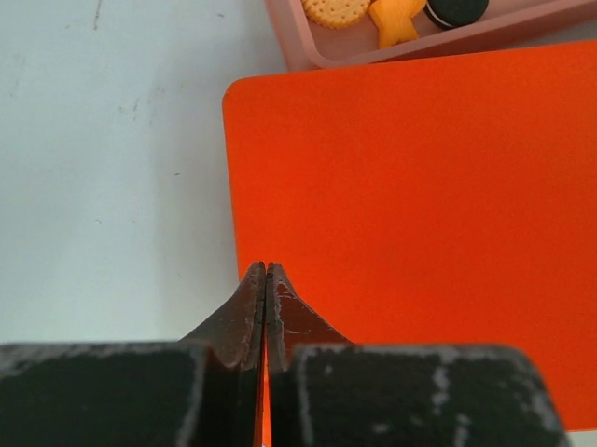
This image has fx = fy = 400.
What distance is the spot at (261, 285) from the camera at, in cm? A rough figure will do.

12

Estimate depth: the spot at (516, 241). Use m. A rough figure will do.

0.22

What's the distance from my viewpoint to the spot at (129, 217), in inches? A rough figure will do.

10

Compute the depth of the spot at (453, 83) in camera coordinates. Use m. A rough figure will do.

0.22

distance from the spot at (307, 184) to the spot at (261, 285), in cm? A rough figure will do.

10

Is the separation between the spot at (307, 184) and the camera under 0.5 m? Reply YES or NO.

YES.

